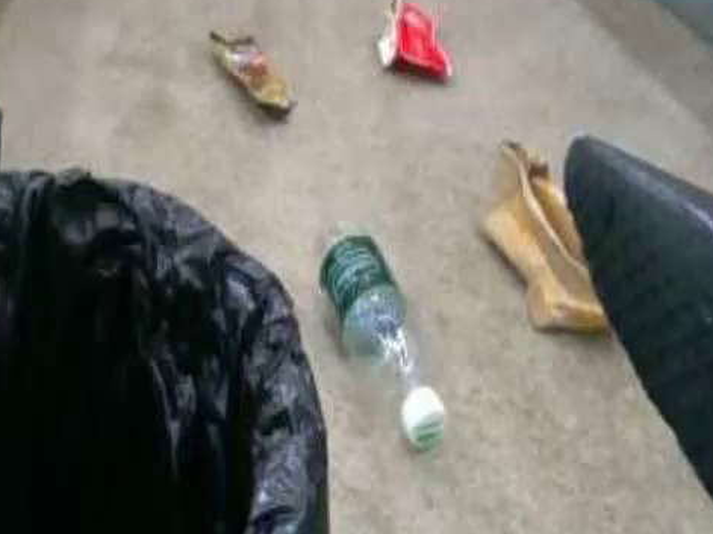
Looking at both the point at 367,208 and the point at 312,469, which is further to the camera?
the point at 367,208

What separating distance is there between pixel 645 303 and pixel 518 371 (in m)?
0.561

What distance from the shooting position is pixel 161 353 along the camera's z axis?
30.2 cm

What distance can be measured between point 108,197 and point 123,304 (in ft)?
0.115

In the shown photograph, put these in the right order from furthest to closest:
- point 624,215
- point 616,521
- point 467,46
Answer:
point 467,46 → point 616,521 → point 624,215

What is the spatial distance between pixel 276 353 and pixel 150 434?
9.9 cm

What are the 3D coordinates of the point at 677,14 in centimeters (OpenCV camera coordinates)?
(47.5, -28.9, 118.4)

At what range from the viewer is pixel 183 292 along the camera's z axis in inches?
11.32

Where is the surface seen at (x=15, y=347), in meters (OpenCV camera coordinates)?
(-0.154, 0.028, 0.319)

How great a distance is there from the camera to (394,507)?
57.2 cm

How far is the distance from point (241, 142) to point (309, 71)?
181mm

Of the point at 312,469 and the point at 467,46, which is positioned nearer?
the point at 312,469

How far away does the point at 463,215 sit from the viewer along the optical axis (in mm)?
824

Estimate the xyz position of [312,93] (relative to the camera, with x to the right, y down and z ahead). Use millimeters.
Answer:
(-61, -178, 1001)

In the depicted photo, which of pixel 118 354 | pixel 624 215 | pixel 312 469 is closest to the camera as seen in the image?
pixel 624 215

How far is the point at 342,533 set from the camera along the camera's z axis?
55.5cm

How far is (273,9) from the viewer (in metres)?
1.196

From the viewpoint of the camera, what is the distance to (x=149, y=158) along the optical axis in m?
0.877

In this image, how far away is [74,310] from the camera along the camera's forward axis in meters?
0.313

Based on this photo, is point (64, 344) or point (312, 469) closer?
point (312, 469)

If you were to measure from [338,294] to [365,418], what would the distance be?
0.083 meters

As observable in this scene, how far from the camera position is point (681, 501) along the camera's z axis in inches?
23.53

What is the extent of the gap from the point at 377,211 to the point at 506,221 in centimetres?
13.7
